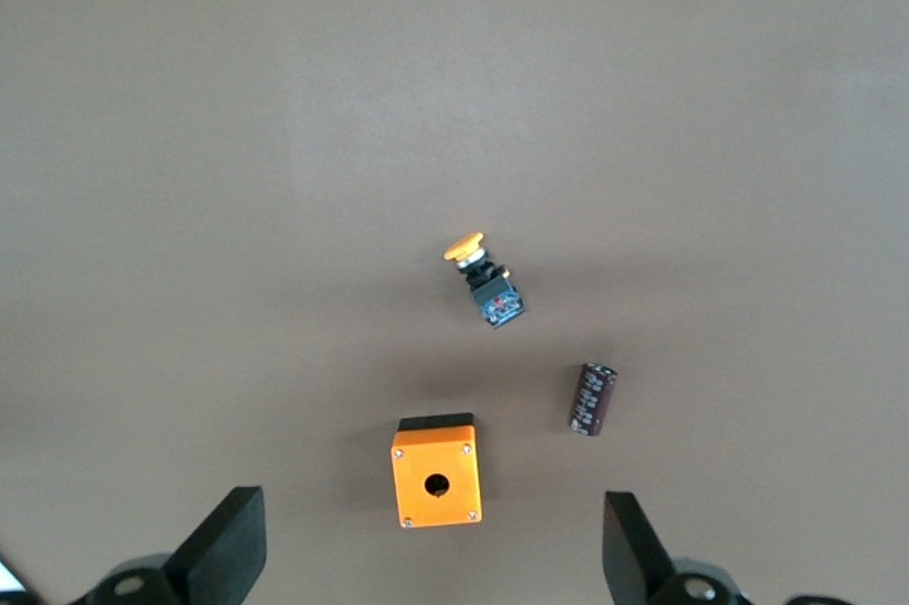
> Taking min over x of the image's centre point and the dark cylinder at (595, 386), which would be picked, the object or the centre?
the centre
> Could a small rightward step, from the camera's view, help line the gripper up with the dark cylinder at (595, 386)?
yes
